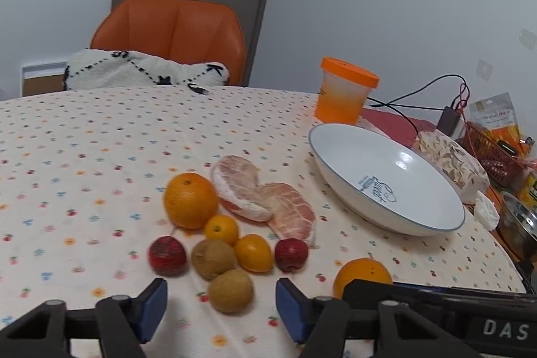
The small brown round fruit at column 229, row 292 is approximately 2.8 cm in width.
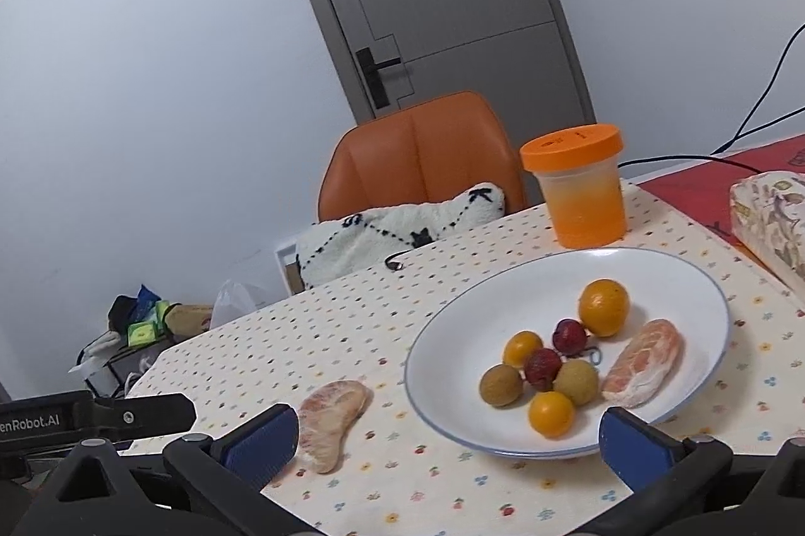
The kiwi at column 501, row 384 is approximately 2.7 cm in width.
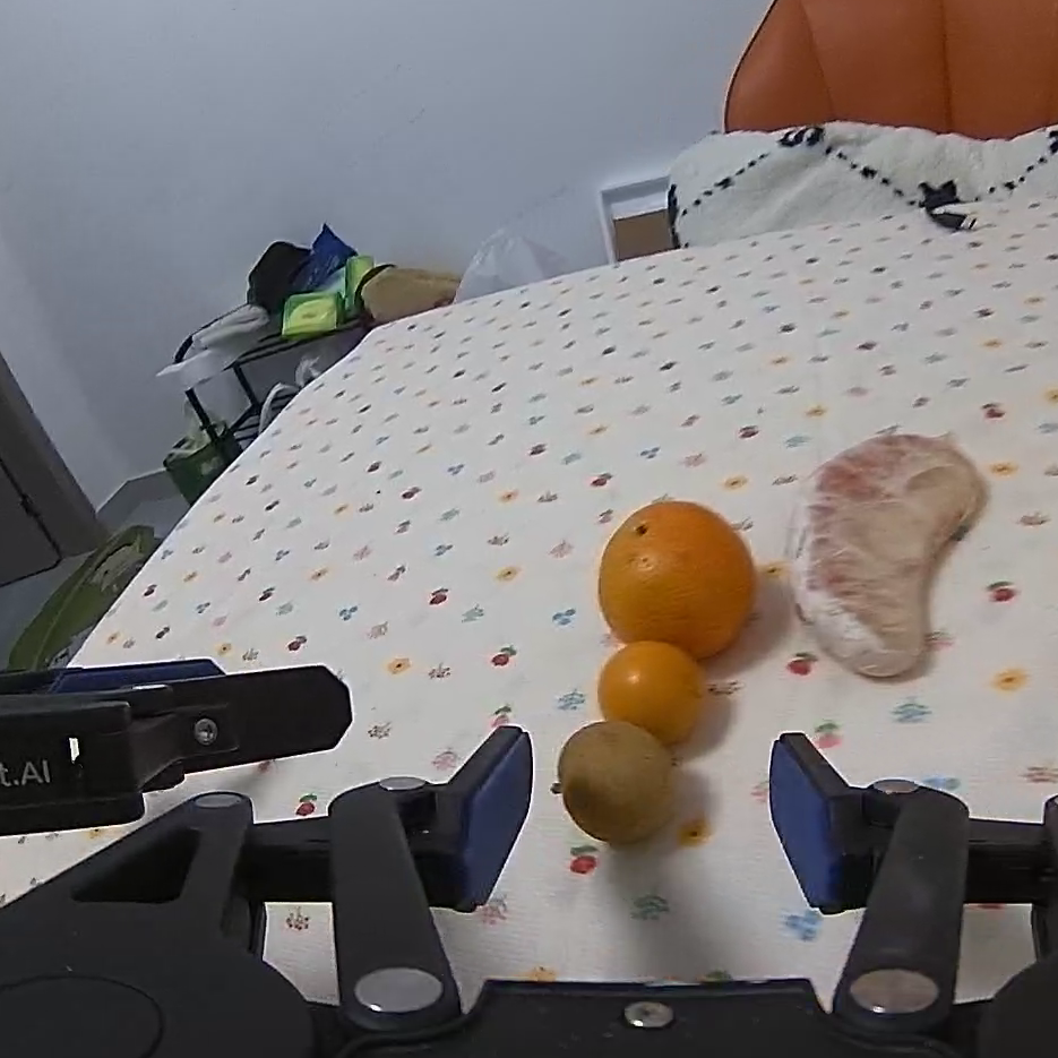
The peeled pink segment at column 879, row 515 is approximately 4.0 cm in width.
